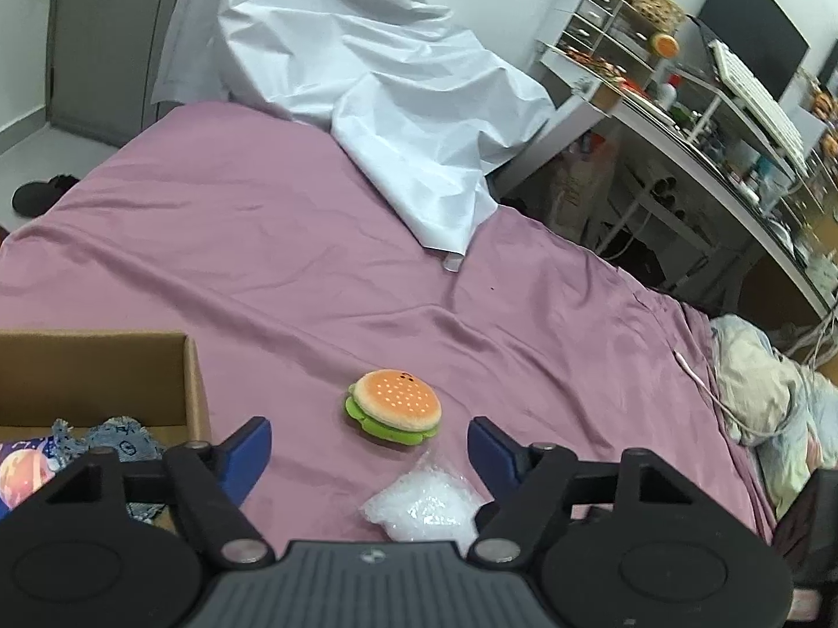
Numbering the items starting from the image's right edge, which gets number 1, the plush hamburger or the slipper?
The plush hamburger.
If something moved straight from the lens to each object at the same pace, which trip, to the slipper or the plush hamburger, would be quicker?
The plush hamburger.
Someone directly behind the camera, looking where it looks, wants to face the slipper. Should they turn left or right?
Left.
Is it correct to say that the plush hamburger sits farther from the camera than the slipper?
No.
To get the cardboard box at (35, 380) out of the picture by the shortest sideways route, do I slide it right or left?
Left.
